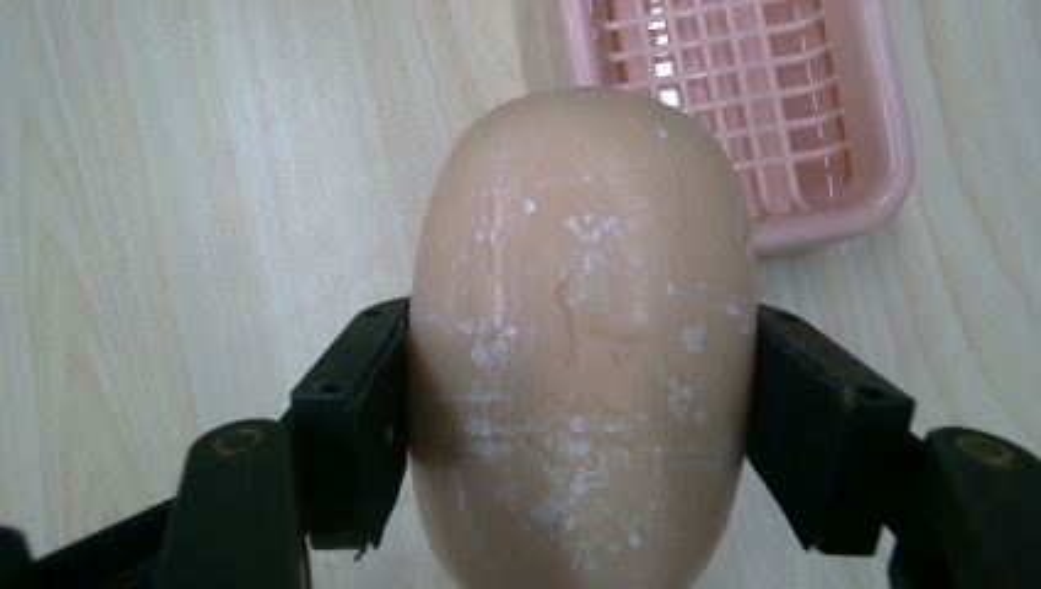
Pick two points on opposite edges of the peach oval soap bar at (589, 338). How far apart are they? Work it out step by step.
Actual size ≈ 4.8 cm
Opposite edges: (411, 338), (752, 338)
Apparent size = 752 − 411 = 341 px
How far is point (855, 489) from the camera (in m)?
0.065
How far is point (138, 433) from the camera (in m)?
0.177
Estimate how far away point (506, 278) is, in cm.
6.9
